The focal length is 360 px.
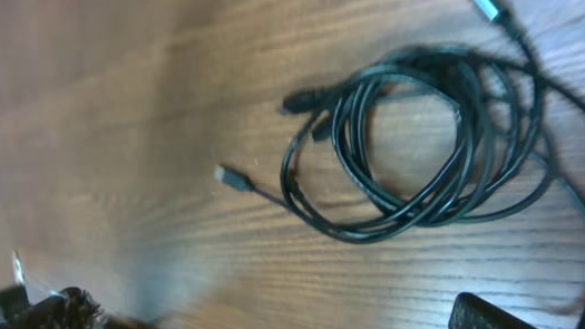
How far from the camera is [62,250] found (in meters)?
0.637

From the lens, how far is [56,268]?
0.671 m

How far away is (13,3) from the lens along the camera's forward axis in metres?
0.606

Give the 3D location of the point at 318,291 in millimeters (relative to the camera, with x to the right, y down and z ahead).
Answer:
(21, 107, 302)

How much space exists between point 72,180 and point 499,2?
23.66 inches

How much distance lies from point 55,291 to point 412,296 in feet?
2.410

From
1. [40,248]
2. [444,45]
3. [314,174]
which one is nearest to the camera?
[444,45]

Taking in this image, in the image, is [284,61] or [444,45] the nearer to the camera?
[444,45]

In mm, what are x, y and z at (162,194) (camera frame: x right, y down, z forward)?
(-154, 36, 418)

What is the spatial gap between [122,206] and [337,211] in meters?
0.334

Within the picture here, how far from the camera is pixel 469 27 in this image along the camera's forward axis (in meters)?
0.212

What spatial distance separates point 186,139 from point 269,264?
15.5 cm

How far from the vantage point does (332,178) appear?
27.9 centimetres

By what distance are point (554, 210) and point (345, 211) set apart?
127 mm

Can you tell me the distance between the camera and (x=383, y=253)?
0.263 meters

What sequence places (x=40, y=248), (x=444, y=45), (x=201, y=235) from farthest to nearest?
(x=40, y=248), (x=201, y=235), (x=444, y=45)

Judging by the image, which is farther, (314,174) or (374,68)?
(314,174)

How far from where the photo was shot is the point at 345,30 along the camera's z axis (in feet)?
0.841

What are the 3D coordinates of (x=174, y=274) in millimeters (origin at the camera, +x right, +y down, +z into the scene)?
(-144, 134, 429)

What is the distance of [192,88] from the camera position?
0.360 metres

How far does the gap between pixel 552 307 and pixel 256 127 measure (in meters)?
0.238

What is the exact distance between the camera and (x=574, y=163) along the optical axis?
0.192 m

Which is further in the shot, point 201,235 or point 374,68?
point 201,235
